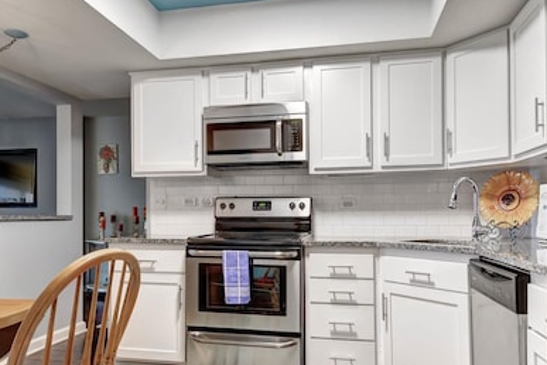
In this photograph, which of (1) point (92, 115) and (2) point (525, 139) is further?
(1) point (92, 115)

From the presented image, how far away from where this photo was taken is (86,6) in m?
2.28

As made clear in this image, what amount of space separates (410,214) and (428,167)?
17.1 inches

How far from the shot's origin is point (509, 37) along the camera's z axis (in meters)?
2.49

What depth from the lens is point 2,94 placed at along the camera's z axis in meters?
4.42

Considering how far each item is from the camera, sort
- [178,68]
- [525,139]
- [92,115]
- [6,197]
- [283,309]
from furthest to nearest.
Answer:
[6,197]
[92,115]
[178,68]
[283,309]
[525,139]

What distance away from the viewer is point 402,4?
108 inches

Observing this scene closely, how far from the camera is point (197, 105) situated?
322 centimetres

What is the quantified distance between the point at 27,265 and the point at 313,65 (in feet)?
8.55

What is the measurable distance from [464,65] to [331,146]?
928mm

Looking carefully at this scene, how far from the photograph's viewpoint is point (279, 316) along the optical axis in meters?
2.74

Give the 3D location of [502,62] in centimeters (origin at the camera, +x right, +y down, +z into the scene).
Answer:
(125, -65, 252)

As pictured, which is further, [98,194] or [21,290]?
[98,194]

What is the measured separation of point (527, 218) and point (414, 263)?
660mm

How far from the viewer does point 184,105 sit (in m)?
3.25

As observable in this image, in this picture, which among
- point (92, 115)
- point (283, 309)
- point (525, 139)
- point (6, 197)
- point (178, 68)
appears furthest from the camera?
point (6, 197)

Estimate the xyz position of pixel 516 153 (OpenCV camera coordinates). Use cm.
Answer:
(126, -15, 238)

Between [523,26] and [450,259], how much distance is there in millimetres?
1213

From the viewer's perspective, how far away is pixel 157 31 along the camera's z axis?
3025mm

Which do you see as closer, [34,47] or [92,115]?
[34,47]

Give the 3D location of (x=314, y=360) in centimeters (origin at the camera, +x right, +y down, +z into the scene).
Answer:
(25, 107, 273)

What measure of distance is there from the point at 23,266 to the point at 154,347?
4.27 feet

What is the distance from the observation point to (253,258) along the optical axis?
2.78 metres
